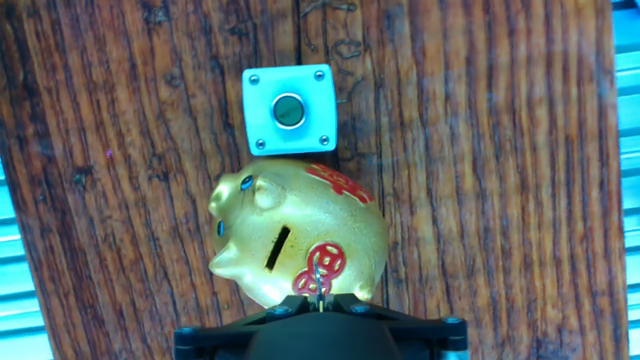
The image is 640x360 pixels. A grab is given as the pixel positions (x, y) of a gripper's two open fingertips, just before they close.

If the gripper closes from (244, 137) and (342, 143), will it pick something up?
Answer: Yes

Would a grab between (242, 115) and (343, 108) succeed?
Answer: Yes

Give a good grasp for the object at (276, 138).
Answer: [[241, 112], [343, 108]]

